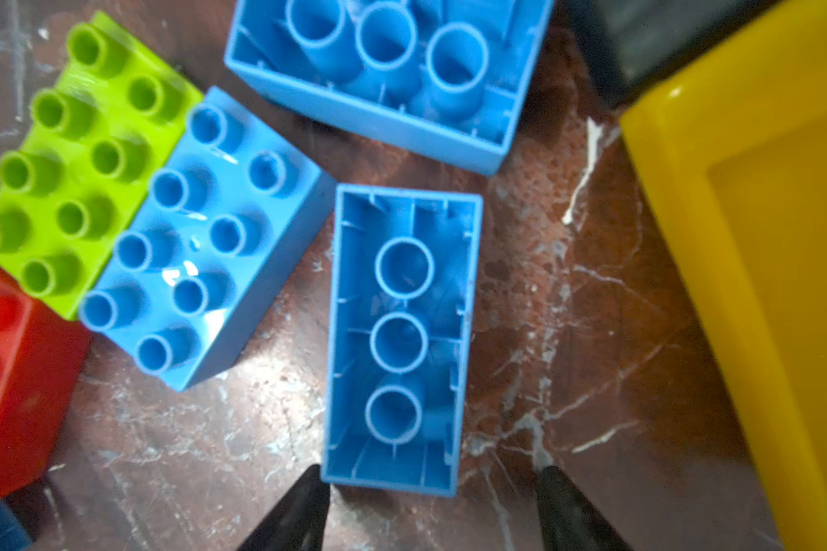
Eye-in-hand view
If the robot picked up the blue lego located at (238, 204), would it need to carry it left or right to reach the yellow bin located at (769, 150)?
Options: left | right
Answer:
right
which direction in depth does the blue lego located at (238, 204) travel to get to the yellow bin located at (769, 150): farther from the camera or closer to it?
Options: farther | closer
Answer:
closer
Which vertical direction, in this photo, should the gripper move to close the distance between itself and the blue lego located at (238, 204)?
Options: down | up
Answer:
up
